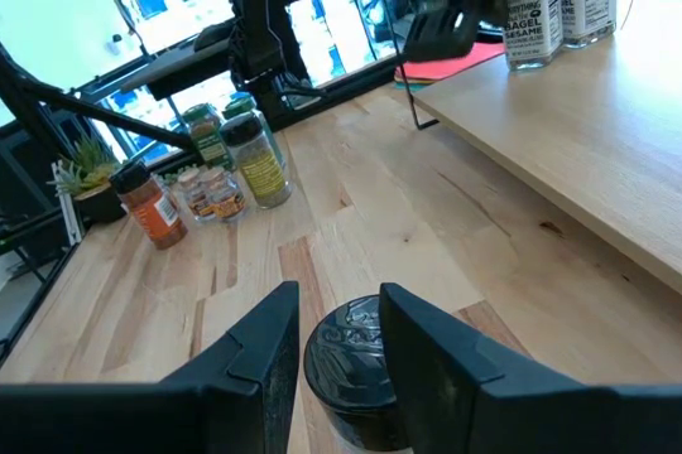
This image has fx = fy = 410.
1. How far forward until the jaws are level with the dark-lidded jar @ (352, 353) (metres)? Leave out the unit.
0.008
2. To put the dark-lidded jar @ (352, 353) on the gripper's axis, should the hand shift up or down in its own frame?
down
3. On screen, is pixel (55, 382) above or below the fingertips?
below
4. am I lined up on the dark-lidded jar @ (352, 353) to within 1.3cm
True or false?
false
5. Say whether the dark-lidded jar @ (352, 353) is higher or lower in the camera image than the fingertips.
lower
